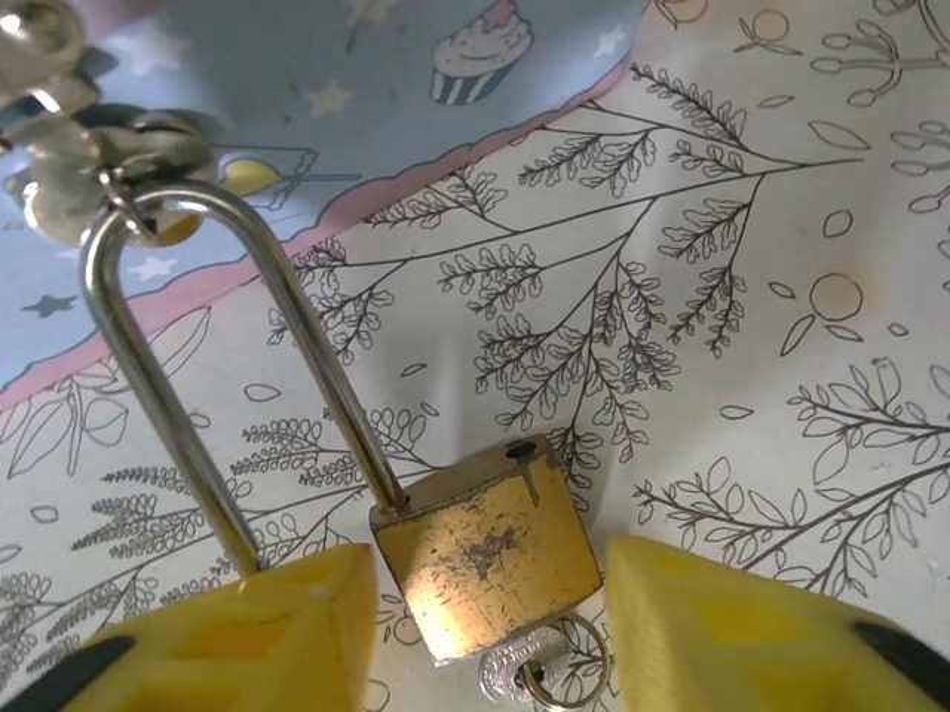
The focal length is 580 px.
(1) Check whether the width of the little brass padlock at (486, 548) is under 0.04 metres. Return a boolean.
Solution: True
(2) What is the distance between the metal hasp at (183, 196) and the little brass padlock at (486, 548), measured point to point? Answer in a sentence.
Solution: distance from the metal hasp at (183, 196) to the little brass padlock at (486, 548) is roughly 0.06 metres
